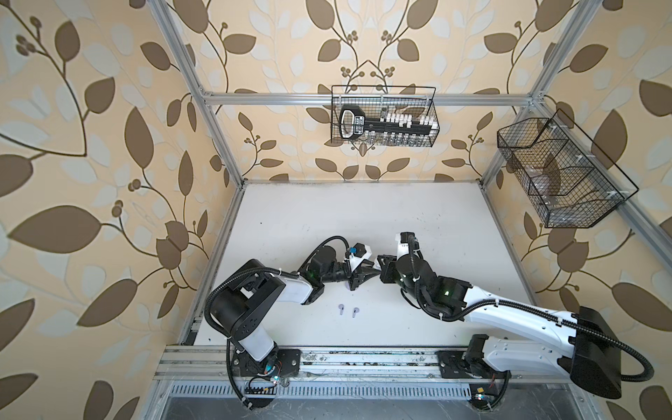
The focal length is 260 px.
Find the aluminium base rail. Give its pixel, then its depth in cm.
(373, 374), 74.6 cm
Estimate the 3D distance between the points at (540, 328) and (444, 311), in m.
0.164
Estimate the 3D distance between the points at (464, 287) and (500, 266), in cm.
50.4
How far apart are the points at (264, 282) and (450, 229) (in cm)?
80.3
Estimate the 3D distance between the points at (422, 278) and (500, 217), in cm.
79.6
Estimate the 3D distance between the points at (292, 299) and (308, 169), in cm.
72.6
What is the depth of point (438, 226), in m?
1.063
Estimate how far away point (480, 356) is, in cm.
63.1
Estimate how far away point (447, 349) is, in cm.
77.4
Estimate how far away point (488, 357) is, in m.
0.616
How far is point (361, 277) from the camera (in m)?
0.749
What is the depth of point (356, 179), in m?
1.259
